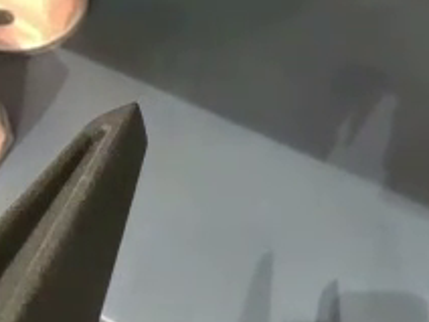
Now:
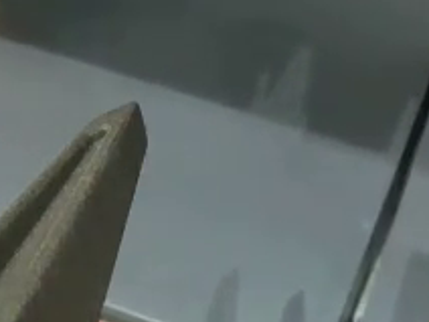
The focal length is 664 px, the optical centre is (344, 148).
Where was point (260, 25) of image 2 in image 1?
[344, 67]
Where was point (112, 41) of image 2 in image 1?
[197, 73]
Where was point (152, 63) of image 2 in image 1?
[235, 100]
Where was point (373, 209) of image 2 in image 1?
out of view
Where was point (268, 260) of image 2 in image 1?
out of view
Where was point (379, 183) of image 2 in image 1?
out of view
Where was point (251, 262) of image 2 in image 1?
out of view
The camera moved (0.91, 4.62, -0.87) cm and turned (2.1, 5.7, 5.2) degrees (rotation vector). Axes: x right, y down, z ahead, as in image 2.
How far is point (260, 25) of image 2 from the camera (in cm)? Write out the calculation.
In image 1: (344, 67)
Lens distortion: small
Corrected for the turn = (344, 67) rotated by (-2.1, -5.7, -5.2) degrees = (272, 95)
Shift in y = 95 − 25 = 70 px
Pixels from centre = 95 − 148 = -53 px
Depth = (focal length × move down − pixels from centre × move ahead) / shift = (664 × 4.62 − (-53) × (-0.87)) / 70 = (3067.68 − 46.11) / 70 = 3021.57 / 70 = 43.2 cm
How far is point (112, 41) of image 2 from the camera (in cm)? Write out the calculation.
In image 1: (197, 73)
Lens distortion: small
Corrected for the turn = (197, 73) rotated by (-2.1, -5.7, -5.2) degrees = (121, 113)
Shift in y = 113 − 41 = 72 px
Pixels from centre = 113 − 148 = -35 px
Depth = (focal length × move down − pixels from centre × move ahead) / shift = (664 × 4.62 − (-35) × (-0.87)) / 72 = (3067.68 − 30.45) / 72 = 3037.23 / 72 = 42.2 cm
